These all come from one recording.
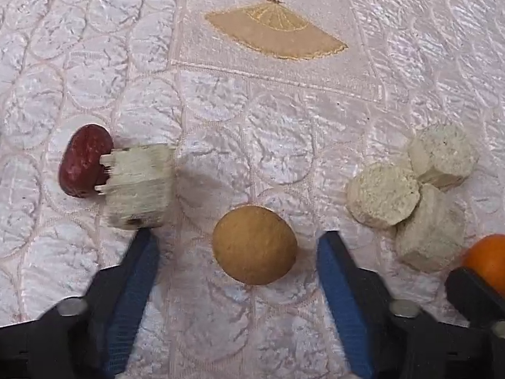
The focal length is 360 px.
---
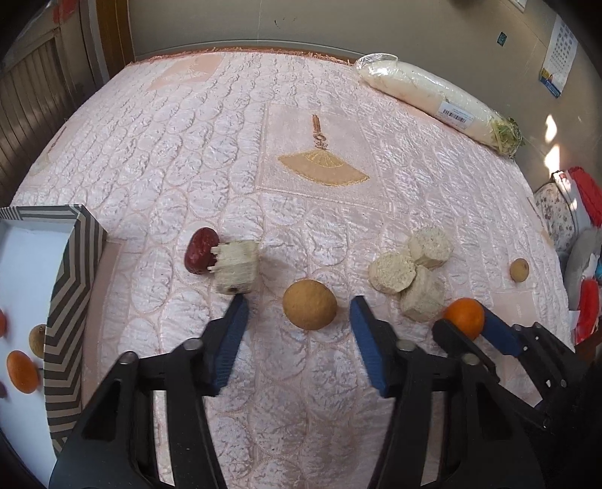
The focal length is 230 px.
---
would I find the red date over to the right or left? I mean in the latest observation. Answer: Left
